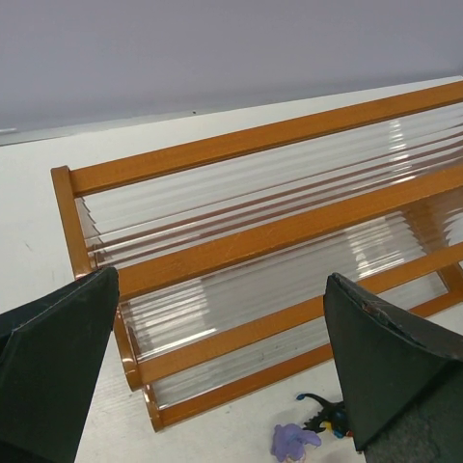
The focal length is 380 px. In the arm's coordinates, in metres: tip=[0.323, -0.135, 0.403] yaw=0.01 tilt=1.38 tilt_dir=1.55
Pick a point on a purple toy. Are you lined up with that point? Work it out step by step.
Purple toy: at (290, 439)
Where the gripper would land if lowered vertically: (192, 387)
Error right in the image ≈ 0.112 m
Error up in the image ≈ -0.058 m
Image right, in the arm's axes = (cos(yaw), sin(yaw)) = (cos(0.01), sin(0.01)) = (1.000, 0.010)
Image up, in the arm's axes = (-sin(yaw), cos(yaw)) = (-0.010, 1.000)
Move = error right × image right + error up × image up = 0.112 × (1.000, 0.010) + (-0.058) × (-0.010, 1.000) = (0.113, -0.057) m
New position = tip + move = (0.323, -0.135) + (0.113, -0.057) = (0.436, -0.192) m
Distance to move = √(0.113² + (-0.057)²) = 0.127 m
Lined up (within 0.02 m)? 0.127 ≥ 0.02, so no
